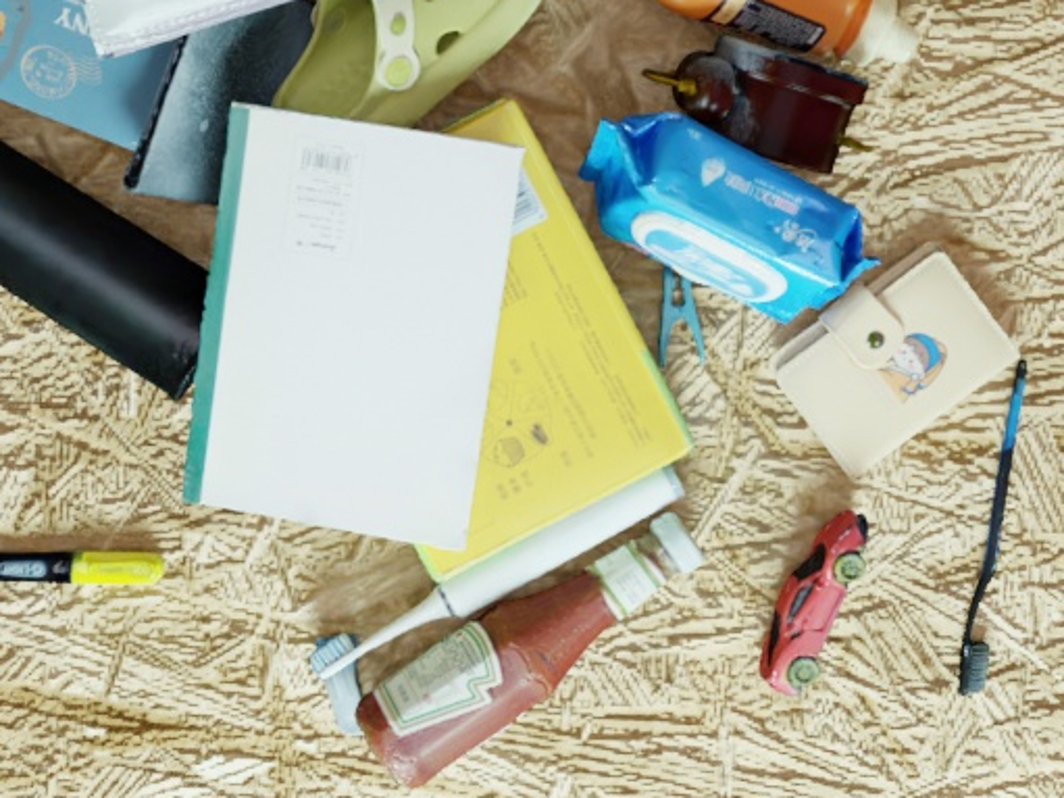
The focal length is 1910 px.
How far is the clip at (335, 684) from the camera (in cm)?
105.7
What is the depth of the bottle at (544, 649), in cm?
103.4
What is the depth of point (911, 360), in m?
1.02
